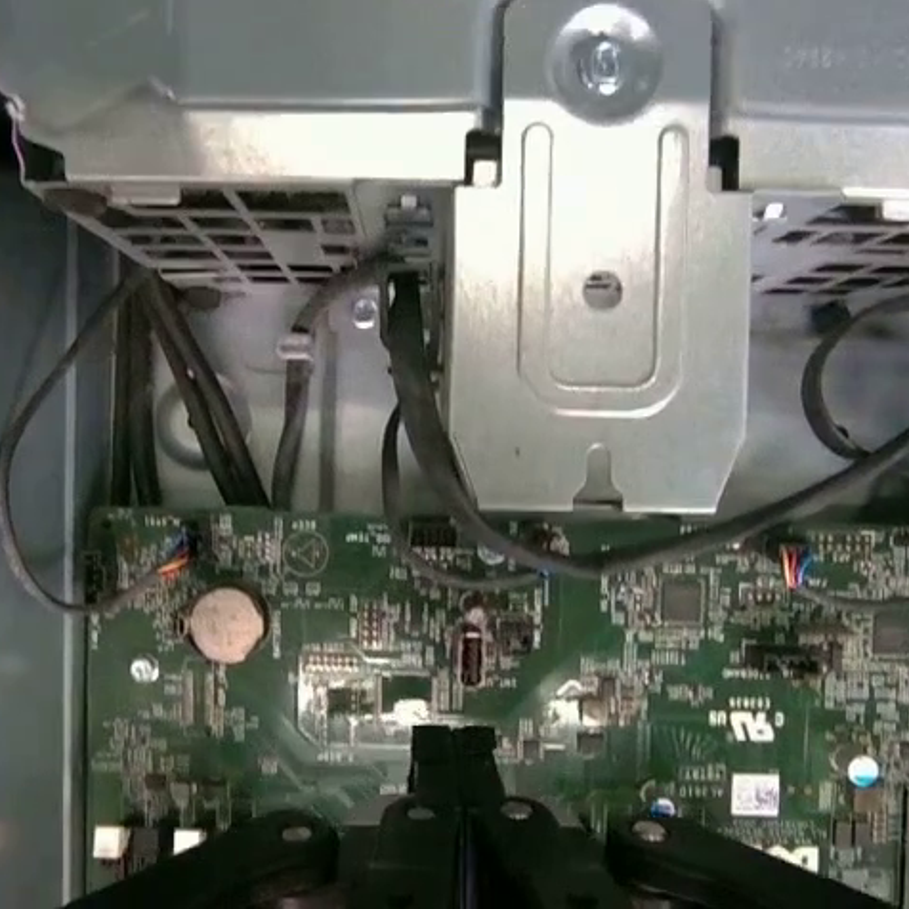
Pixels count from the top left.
Q: width of the round coin battery at pixel (224,621) (centimeters)? Just the number.
A: 2
Q: From where the camera stands, is the round coin battery at pixel (224,621) or the silver drive cage at pixel (592,279) closer?
A: silver drive cage
Q: Estimate how far from the lens the small white sticker at pixel (753,793) is. Answer in centimeters. Just the number.
A: 21
